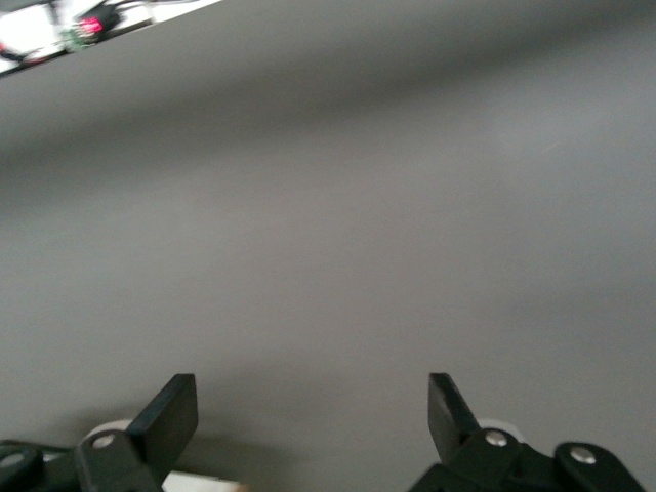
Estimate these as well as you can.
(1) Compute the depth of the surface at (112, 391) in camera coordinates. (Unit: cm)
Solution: 58.6 cm.
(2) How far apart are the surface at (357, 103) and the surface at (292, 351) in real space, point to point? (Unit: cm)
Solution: 35.4 cm.
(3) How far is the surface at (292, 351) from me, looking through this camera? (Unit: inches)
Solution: 22.2 in.
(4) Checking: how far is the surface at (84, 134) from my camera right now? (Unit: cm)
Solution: 55.6 cm.
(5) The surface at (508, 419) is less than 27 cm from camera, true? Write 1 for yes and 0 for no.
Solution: 0
